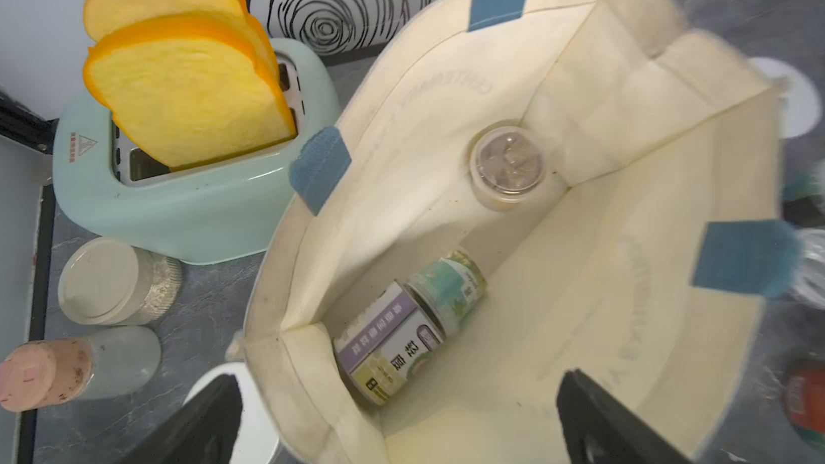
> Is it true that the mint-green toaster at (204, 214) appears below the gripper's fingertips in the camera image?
no
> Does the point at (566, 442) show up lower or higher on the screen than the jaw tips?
lower
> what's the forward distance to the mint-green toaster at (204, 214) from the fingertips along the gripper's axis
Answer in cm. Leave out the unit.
17.3
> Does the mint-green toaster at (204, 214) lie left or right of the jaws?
left
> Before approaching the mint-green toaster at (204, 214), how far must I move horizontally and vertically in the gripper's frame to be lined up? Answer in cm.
15.3 to the left, 4.3 down
